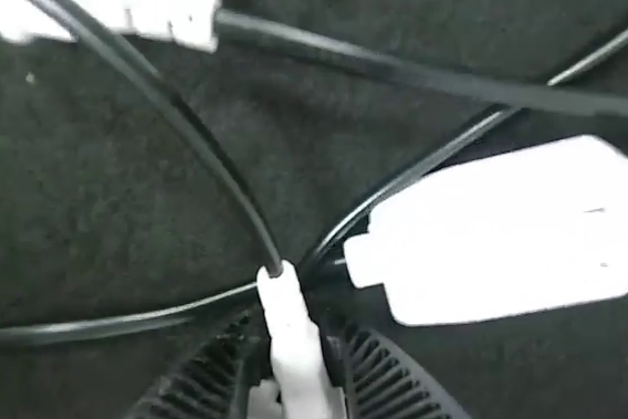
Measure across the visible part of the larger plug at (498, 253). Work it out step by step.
Real span ≈ 3.5 cm
Edge pixels: (481, 159), (510, 316)
Span in pixels = sqrt((510 - 481)^2 + (316 - 159)^2) = 160 px
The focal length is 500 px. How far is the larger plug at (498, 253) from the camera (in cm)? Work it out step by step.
Depth = focal length * real span / span in pixels = 500 * 3.5 / 160 = 10.9 cm
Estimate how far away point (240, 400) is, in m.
0.101
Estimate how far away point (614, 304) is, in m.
0.131
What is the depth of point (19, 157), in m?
0.112
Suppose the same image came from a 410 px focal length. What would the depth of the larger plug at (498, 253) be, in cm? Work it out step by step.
Depth = focal length * real span / span in pixels = 410 * 3.5 / 160 = 9.0 cm
